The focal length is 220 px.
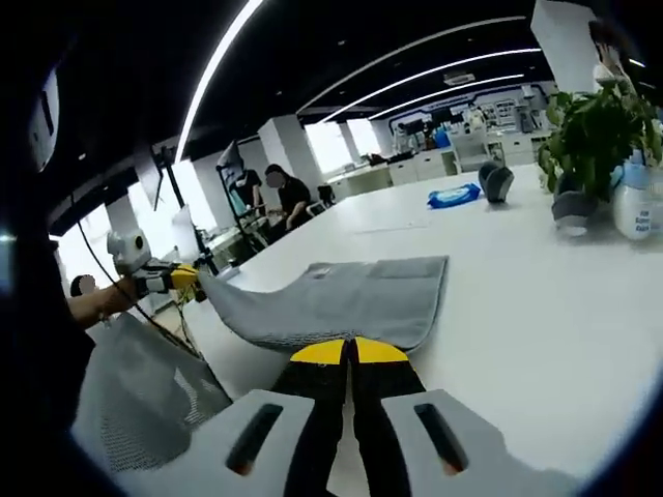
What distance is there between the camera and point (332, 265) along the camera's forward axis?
1.778 ft

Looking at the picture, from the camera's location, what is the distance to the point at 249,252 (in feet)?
8.23

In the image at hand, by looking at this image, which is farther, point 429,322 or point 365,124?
point 365,124

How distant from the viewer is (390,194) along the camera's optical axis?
1080mm

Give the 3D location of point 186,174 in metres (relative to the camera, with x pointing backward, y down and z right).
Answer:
(-3.785, -1.473, -3.455)

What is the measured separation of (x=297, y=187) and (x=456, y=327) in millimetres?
2418

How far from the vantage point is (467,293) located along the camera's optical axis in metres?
0.28

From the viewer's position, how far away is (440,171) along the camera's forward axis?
8.204ft

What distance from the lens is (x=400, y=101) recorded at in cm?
578.2

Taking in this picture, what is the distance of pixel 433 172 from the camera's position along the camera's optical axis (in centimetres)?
256.2

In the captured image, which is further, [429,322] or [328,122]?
[328,122]

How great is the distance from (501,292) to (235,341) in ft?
1.58

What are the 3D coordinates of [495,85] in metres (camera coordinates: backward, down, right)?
(-4.015, -4.593, 4.486)

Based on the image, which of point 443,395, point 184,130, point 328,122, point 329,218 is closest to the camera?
point 443,395

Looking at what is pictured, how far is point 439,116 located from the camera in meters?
4.86

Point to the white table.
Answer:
[538,300]

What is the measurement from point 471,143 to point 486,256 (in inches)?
101.73

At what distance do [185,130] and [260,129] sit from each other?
2253 mm
